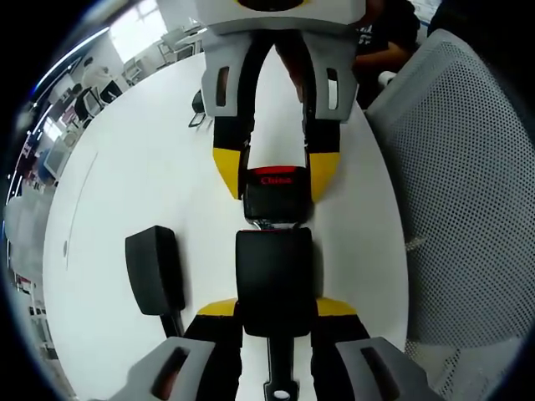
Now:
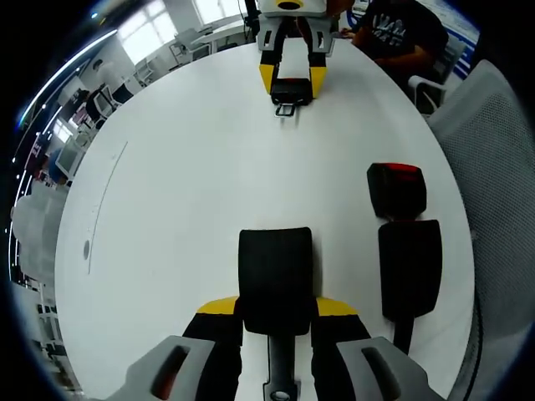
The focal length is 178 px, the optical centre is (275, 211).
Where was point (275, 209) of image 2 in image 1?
[172, 207]
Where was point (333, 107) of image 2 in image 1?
hidden
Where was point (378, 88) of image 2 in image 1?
hidden
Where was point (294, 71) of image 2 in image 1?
hidden
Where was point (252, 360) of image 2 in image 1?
[154, 338]
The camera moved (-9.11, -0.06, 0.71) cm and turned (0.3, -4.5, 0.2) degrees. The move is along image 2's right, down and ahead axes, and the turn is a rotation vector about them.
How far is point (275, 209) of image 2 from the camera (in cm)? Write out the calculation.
In image 1: (172, 207)
Lens distortion: too large to triangulate
Depth by eye: about 15.8 cm
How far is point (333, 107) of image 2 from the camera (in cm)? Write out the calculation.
In image 1: hidden, so can't triangulate
Depth by eye: about 19.5 cm
